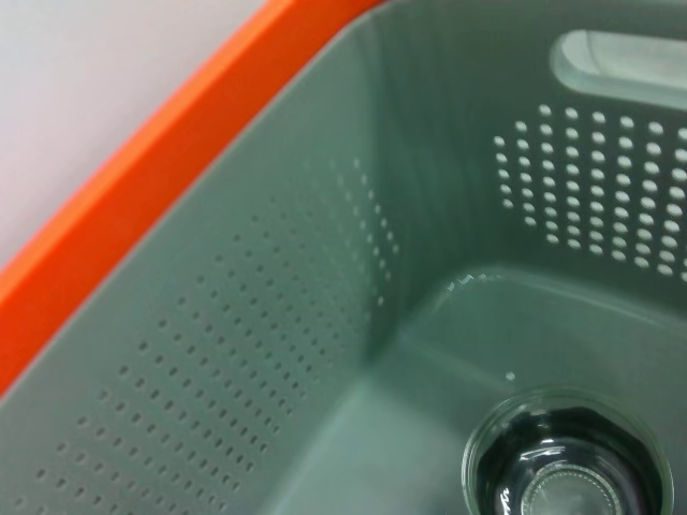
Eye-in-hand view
Less than 50cm from the camera: is that where point (266, 94) is?
Yes
Work out how far point (151, 361) is from the camera's viewpoint. Give it in cm. Round it.
23cm
What's the straight distance from point (312, 456) over to point (667, 175)? Give it in cm. Round it.
20cm
What's the camera's distance to point (312, 456)? Give it in cm. Round it.
33cm
please estimate depth for point (427, 142)
Give it in cm. Round it.
28cm
If I'm looking through this camera, how far away is point (60, 90)? Give it in cm. Round it.
21cm
